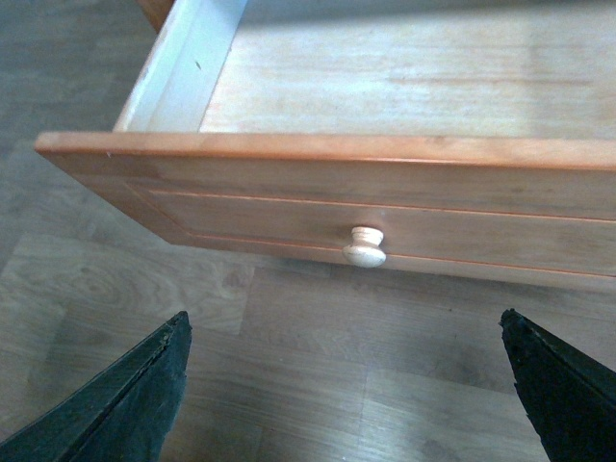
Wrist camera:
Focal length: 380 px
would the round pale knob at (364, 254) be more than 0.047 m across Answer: Nope
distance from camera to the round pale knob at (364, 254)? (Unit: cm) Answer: 21.2
